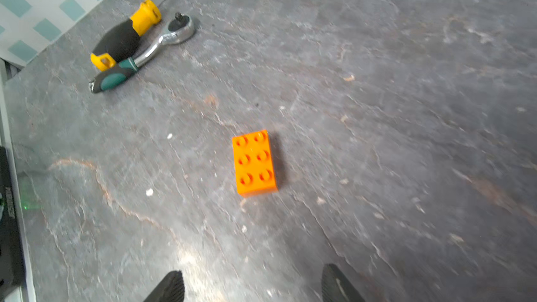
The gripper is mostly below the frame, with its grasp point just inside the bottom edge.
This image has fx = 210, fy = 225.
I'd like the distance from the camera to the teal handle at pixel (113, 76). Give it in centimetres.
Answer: roughly 26.5 cm
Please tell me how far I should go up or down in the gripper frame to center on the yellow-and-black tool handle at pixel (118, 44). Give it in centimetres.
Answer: up by 9.6 cm
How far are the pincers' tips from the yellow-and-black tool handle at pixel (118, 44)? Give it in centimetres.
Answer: roughly 30.6 cm
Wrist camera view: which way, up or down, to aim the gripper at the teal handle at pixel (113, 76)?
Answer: up
